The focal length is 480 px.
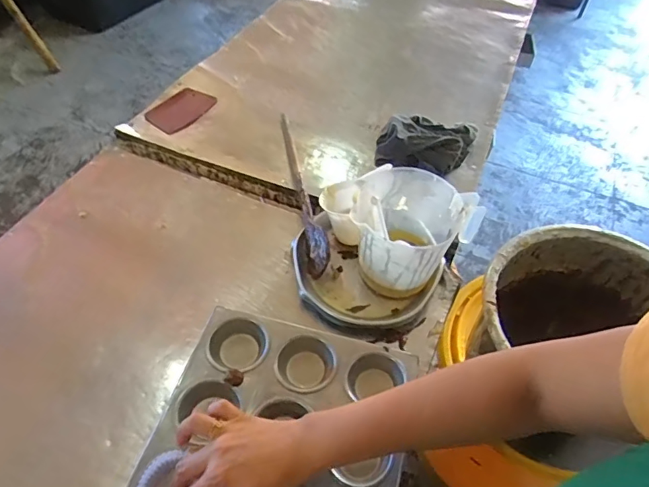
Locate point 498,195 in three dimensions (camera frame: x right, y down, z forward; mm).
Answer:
(768, -212, 2099)

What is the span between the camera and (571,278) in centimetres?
84.2

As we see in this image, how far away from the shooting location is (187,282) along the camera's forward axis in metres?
0.68

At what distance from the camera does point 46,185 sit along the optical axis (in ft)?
6.55

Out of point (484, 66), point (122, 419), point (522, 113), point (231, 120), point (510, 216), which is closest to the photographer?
point (122, 419)

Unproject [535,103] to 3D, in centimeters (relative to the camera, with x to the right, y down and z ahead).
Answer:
(114.5, -76.0, 256.3)

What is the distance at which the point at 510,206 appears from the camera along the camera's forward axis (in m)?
2.05

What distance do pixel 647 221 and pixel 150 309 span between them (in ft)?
7.07

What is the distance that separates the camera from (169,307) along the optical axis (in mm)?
653

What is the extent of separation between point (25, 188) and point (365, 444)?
199.6cm

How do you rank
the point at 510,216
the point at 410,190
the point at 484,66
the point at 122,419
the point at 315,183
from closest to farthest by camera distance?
the point at 122,419 < the point at 410,190 < the point at 315,183 < the point at 484,66 < the point at 510,216

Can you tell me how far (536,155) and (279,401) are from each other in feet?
6.94

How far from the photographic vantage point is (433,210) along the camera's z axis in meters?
0.65

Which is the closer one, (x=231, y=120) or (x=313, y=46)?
(x=231, y=120)

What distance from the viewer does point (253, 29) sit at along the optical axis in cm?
113.5

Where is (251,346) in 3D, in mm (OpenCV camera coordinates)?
(-90, 127, 606)

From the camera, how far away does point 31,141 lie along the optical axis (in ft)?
7.15

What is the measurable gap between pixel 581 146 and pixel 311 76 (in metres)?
1.86

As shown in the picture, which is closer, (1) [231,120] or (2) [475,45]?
(1) [231,120]

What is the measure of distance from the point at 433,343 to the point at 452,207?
175mm

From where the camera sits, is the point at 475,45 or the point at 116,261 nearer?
the point at 116,261

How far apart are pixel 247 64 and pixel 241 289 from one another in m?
0.57

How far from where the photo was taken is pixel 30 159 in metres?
2.10
